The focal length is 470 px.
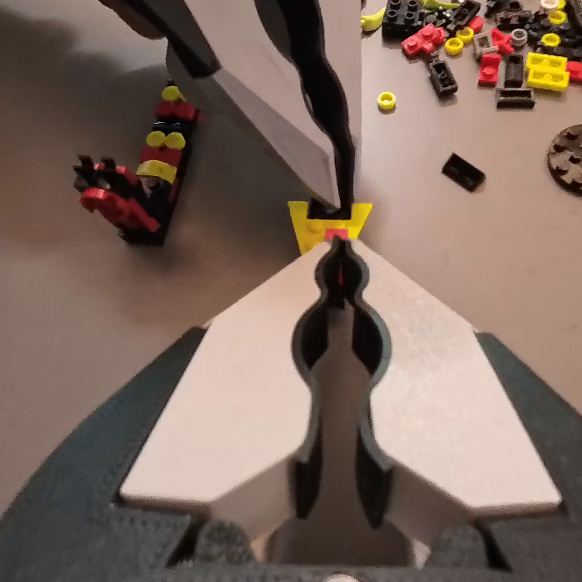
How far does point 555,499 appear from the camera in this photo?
6.1 cm

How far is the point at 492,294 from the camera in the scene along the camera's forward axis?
16.4 centimetres

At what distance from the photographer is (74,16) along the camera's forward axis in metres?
0.250

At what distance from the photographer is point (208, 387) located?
0.276 feet

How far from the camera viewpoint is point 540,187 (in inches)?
6.87

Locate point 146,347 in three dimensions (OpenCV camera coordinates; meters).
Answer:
(-0.051, 0.020, 0.180)

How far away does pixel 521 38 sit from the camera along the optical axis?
194 millimetres

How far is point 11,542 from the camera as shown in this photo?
64 millimetres

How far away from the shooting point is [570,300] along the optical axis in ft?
0.518

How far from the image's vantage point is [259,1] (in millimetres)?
152

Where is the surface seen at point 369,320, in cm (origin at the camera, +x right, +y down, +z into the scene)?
(1.8, 0.6, 10.0)
